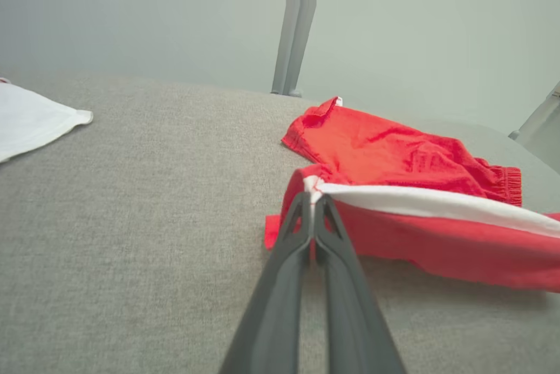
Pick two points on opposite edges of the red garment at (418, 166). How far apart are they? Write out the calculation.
Real size ~ 27.7 cm
Endpoints: (292, 123), (521, 202)
Size in the image = sqrt((521 - 292)**2 + (202 - 123)**2) = 242 px
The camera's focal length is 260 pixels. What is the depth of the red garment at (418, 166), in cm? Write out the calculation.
Distance = focal length * real size / size in the image = 260 * 27.7 / 242 = 29.8 cm
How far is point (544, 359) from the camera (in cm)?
21.0
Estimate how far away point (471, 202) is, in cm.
14.7
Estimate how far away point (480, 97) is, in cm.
90.3
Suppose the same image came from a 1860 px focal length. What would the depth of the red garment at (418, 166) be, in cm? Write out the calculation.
Distance = focal length * real size / size in the image = 1860 * 27.7 / 242 = 212.9 cm
